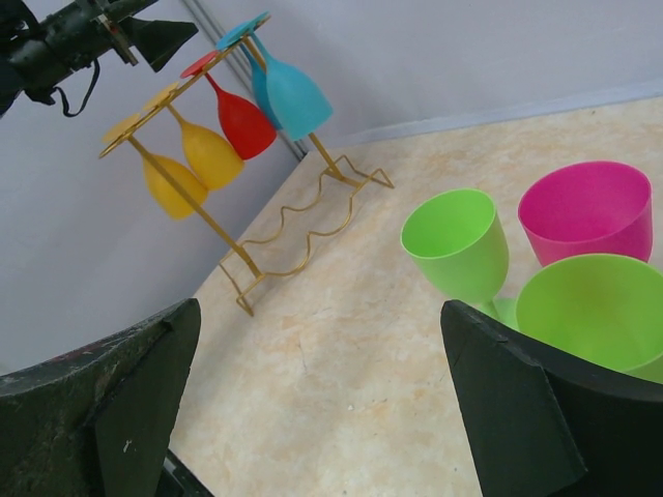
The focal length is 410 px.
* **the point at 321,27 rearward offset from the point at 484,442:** 0.682m.
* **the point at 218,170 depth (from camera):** 0.686m.
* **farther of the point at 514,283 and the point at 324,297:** The point at 324,297.
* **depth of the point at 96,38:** 0.451m.
